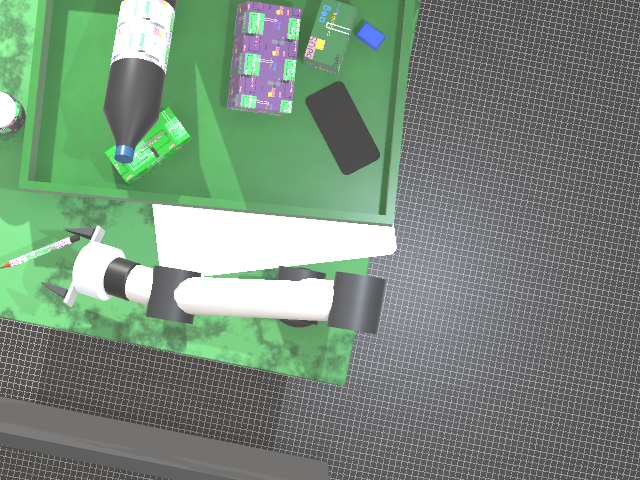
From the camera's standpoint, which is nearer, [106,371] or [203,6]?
[203,6]

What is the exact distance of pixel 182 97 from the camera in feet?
10.335

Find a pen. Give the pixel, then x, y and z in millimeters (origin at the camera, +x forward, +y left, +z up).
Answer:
(42, 251), at (3058, 440, -18)

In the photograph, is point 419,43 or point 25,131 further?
point 419,43

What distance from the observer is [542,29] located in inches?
154.04

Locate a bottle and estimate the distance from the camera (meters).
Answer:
[138,72], 3.003 meters

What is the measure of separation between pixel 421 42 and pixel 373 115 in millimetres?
797

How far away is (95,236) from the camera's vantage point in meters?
3.032

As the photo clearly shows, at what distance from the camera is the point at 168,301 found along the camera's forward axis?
9.615ft

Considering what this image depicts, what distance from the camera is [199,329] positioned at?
3.136m

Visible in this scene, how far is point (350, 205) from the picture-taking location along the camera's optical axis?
3.141 m

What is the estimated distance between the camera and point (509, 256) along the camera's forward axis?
153.15 inches

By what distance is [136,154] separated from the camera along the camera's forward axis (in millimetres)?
3072

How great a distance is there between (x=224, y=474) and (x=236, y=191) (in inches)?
18.06

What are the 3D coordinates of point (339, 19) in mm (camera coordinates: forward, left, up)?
(3079, -31, 352)

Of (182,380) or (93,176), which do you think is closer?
(93,176)

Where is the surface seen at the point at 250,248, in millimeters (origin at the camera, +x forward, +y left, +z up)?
(3141, 113, -14)

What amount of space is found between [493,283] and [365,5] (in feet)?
2.991

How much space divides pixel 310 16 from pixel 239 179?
292 millimetres
